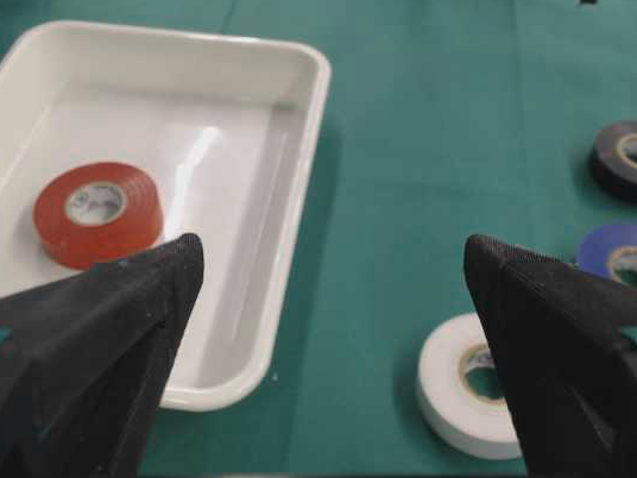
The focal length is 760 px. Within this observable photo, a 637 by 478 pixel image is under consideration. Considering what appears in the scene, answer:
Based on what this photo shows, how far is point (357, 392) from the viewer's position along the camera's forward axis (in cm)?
40.2

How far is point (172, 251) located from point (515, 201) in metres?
0.38

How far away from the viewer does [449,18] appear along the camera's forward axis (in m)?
0.64

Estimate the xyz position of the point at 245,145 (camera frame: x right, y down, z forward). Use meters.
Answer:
(-0.051, -0.065, 0.526)

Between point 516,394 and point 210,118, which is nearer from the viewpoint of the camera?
point 516,394

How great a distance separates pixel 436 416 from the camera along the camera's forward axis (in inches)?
14.88

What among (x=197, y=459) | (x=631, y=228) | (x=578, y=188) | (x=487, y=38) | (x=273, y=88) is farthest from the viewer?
(x=487, y=38)

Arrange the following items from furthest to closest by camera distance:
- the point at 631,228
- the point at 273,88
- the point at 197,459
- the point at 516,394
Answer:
the point at 273,88 > the point at 631,228 > the point at 197,459 > the point at 516,394

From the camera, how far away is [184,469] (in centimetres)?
37.3

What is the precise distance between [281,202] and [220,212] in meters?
0.05

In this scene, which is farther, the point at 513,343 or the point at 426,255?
the point at 426,255

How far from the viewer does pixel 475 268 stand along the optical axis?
15.6 centimetres

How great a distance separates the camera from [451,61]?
598mm

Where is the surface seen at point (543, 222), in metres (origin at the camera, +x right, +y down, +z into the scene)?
(0.145, -0.010, 0.485)

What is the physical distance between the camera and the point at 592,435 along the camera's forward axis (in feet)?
0.42

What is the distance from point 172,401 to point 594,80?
1.362ft

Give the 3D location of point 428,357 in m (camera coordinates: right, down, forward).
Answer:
(0.057, 0.062, 0.395)

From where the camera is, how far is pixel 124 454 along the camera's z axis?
0.13m

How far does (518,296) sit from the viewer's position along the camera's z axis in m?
0.13

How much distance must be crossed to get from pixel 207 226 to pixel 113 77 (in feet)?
0.54

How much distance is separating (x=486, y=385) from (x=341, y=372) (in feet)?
0.25

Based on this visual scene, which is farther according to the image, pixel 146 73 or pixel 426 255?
pixel 146 73

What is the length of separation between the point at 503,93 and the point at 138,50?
27.4 centimetres
